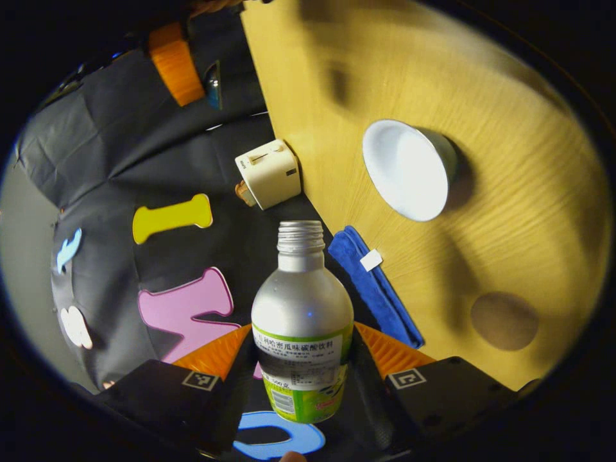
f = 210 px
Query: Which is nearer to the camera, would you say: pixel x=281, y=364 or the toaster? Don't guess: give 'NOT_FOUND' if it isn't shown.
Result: Pixel x=281, y=364, by the look of it.
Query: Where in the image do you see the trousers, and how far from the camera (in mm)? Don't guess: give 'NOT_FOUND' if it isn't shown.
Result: NOT_FOUND
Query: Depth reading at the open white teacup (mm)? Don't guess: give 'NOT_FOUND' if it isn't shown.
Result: Approximately 125mm.
